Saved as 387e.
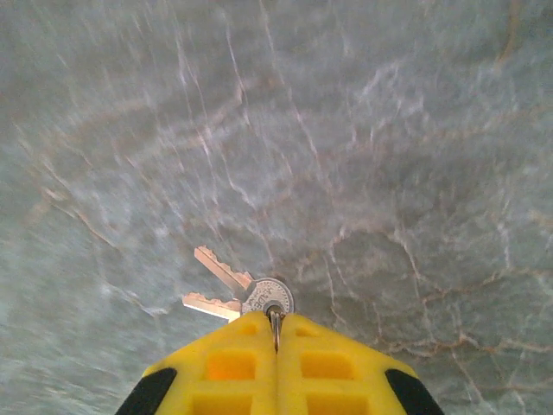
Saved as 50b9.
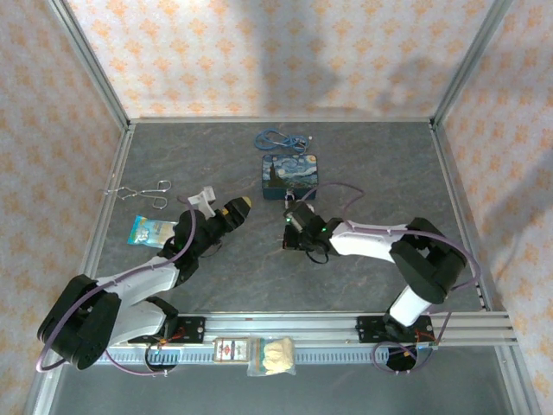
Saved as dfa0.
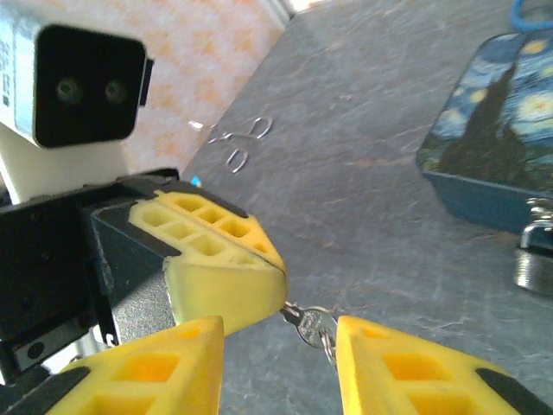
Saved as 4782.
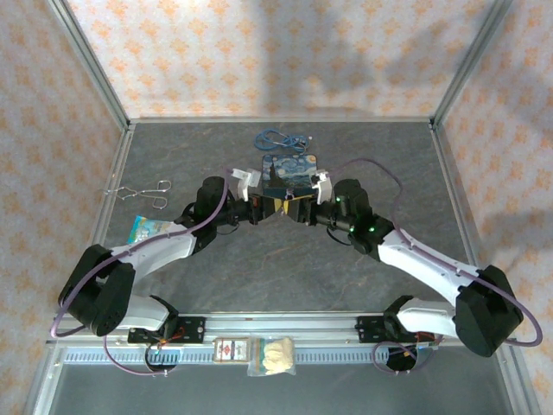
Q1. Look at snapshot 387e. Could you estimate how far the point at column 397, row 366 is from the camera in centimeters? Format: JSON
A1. {"answer_cm": 7}

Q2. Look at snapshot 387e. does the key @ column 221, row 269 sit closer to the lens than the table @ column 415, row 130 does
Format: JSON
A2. {"answer": false}

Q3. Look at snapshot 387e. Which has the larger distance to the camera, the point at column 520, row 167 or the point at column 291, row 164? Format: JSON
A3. {"answer": "point at column 291, row 164"}

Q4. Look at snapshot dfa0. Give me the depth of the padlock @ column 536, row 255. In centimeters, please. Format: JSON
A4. {"answer_cm": 21}

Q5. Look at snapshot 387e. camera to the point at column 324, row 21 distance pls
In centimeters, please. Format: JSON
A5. {"answer_cm": 10}

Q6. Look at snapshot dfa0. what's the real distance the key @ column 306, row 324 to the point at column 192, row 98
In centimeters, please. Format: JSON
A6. {"answer_cm": 67}

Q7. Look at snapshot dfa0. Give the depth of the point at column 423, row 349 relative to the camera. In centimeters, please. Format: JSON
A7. {"answer_cm": 7}

